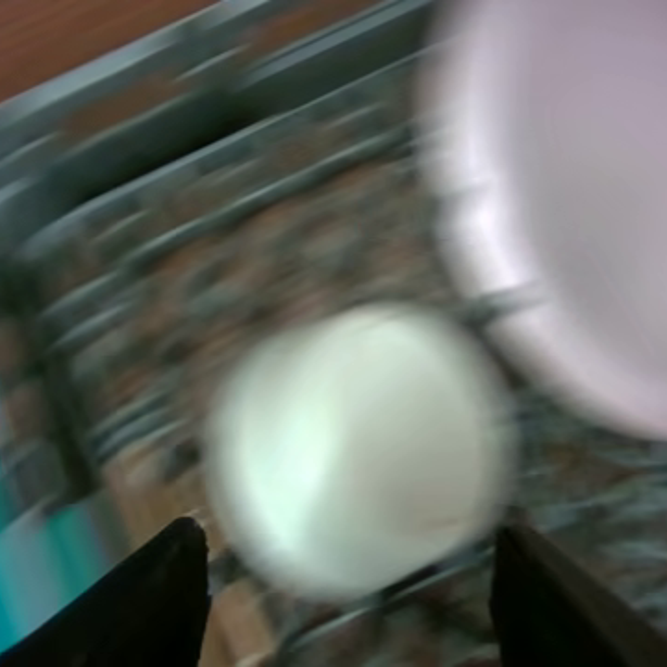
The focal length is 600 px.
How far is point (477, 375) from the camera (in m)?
0.243
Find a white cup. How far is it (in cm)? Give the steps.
Location: (360, 438)
Edge pixels: (317, 323), (400, 577)
Span in the image = √((400 - 317)² + (577 - 323)²) = 267 px
True span ≈ 9.9 cm
Distance from the camera = focal length · true span / span in the image = 600 · 9.9 / 267 = 22.2 cm
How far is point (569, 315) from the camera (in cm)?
26.4
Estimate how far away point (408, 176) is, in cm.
33.1
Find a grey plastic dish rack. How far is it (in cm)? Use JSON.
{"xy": [26, 215], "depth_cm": 30.5}
